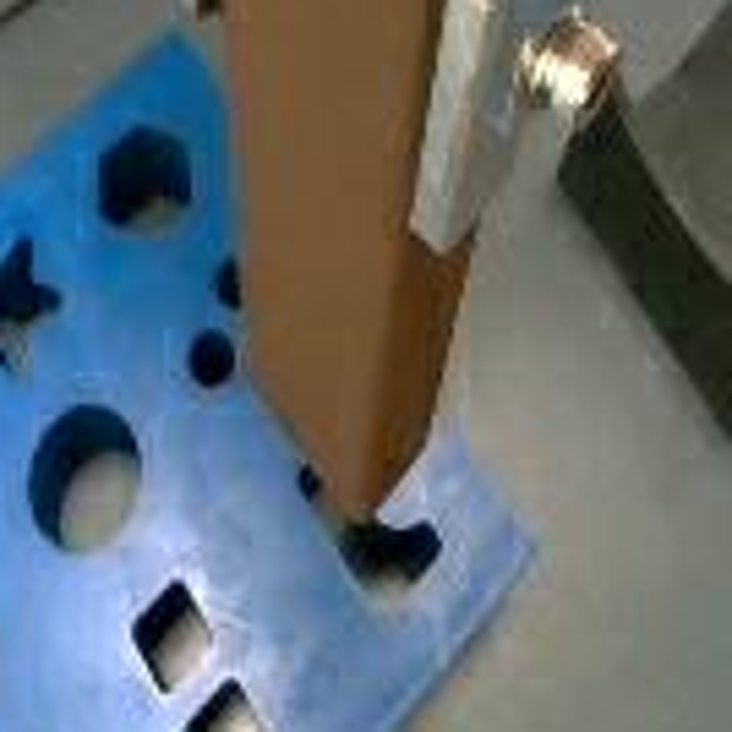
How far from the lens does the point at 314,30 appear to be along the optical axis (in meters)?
0.135

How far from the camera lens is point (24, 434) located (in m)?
0.321

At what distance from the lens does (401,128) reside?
0.129 meters

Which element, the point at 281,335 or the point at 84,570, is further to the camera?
the point at 84,570

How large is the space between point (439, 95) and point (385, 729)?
0.223m

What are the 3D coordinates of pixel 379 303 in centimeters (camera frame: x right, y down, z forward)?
(0.2, -0.9, 16.3)

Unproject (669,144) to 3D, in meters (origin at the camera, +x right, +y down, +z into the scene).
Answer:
(0.147, -0.082, 0.425)

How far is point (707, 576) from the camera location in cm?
37.9

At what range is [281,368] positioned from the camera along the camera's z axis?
218mm

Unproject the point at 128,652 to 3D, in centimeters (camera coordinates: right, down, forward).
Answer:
(-8.4, 7.6, 30.5)

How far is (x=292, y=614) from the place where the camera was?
12.31 inches

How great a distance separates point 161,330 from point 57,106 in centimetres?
14.0

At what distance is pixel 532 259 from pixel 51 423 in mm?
225

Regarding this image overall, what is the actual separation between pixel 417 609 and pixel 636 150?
169 millimetres

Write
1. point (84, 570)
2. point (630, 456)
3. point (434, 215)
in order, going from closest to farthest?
1. point (434, 215)
2. point (84, 570)
3. point (630, 456)

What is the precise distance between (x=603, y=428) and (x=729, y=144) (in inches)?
5.07

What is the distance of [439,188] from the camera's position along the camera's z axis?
0.428ft

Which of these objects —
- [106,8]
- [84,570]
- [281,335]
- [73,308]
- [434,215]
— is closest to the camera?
[434,215]

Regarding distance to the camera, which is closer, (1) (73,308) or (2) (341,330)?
(2) (341,330)

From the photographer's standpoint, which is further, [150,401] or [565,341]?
[565,341]

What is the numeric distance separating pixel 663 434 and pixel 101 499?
0.246m

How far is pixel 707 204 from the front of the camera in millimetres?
418

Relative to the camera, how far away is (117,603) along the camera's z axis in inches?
12.15
